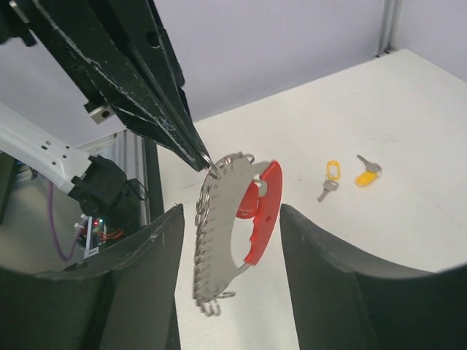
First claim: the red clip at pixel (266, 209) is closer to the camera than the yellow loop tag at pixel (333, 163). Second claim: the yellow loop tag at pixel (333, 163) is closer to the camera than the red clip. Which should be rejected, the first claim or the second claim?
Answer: the second claim
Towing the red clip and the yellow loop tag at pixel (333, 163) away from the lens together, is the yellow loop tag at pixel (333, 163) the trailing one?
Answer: no
